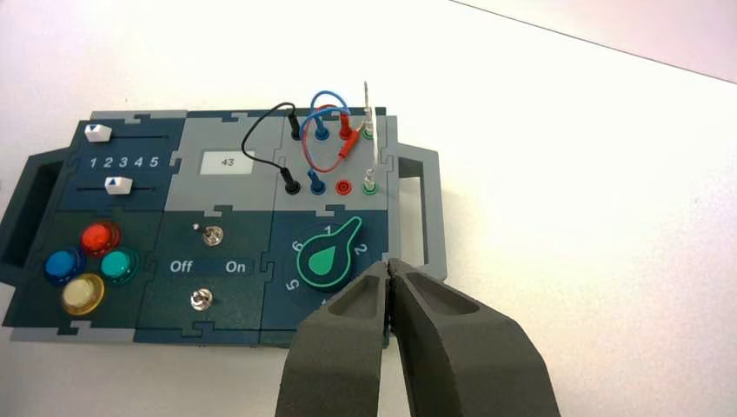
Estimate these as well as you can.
how wide would u say the red button at x=101, y=236 is
In meters, please. No need to be exact.
0.03 m
